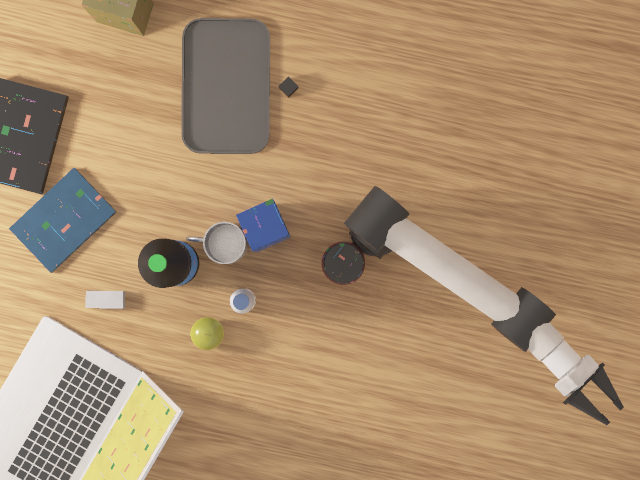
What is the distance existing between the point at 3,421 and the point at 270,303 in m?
0.565

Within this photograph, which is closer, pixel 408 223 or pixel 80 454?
pixel 408 223

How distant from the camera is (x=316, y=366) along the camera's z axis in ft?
7.985

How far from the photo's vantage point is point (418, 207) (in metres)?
2.441

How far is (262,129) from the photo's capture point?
2.439 meters

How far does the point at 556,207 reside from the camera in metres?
2.443

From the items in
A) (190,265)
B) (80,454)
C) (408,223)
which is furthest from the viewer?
(80,454)

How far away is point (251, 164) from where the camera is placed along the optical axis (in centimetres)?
244.1

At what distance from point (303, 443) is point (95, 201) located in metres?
0.621

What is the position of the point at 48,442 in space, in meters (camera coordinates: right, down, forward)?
(-0.526, 0.392, 2.415)

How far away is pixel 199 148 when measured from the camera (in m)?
2.437

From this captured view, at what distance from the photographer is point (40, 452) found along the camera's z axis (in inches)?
95.10

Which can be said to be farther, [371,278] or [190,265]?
[371,278]

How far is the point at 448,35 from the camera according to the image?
8.031ft

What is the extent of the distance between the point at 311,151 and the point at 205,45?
0.963 ft

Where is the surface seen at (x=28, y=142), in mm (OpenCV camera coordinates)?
(-565, -189, 2416)

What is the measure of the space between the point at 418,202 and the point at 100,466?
79.6 centimetres
